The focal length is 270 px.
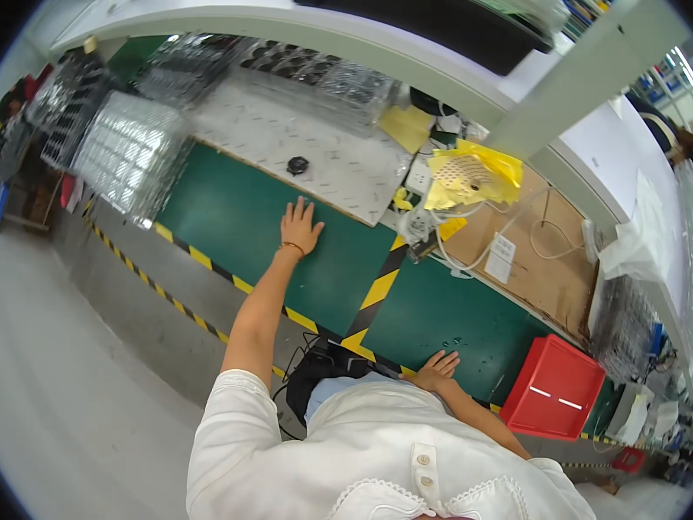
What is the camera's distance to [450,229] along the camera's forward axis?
62.3 centimetres

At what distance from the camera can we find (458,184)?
31.2 cm

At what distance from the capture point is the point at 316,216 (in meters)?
0.638

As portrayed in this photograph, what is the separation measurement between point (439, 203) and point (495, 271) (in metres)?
0.405

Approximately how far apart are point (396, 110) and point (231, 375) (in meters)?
0.741

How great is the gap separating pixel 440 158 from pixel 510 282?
0.506 metres

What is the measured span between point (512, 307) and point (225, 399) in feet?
2.300

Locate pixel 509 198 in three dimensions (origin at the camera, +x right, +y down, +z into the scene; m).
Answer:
(0.197, -0.077, 0.275)

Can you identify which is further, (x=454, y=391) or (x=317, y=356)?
(x=317, y=356)

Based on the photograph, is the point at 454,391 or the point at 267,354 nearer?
the point at 267,354

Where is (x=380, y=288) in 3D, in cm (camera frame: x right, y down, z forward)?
(7.9, 6.5, 61.5)

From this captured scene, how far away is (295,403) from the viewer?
546 millimetres

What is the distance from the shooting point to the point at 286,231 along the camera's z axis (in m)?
0.567

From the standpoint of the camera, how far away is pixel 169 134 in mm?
528

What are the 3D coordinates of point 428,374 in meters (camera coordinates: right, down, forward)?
(0.186, 0.260, 0.544)

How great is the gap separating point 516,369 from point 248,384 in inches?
28.44

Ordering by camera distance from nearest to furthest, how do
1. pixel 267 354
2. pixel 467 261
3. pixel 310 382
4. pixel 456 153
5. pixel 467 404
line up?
1. pixel 456 153
2. pixel 267 354
3. pixel 467 404
4. pixel 310 382
5. pixel 467 261

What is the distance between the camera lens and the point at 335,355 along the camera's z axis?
1.948 feet

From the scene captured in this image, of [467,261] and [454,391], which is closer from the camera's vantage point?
[454,391]

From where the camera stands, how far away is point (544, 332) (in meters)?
0.625

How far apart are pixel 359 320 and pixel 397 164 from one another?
39.9cm

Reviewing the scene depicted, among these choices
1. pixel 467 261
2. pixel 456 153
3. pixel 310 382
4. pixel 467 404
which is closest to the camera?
pixel 456 153

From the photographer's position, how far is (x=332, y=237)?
643 millimetres
